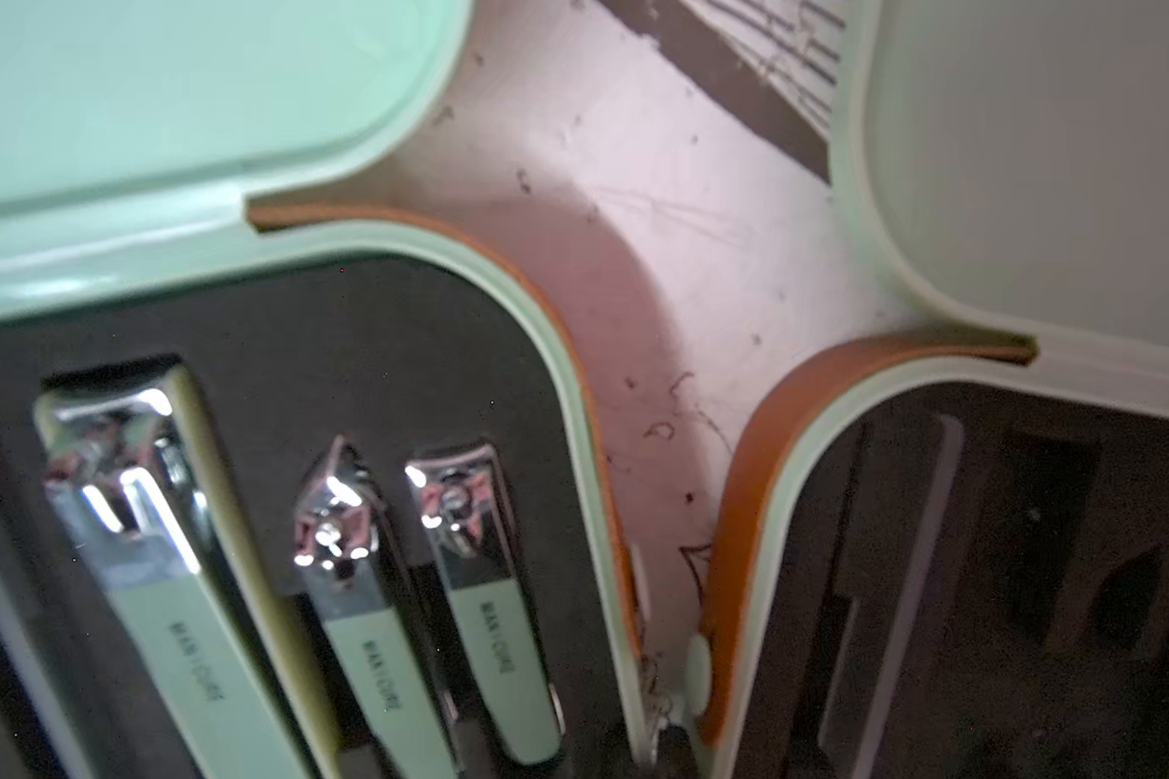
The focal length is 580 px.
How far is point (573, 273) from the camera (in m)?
0.088
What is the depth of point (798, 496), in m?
0.086
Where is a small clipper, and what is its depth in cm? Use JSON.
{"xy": [458, 500], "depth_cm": 8.0}
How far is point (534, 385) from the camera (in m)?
0.079
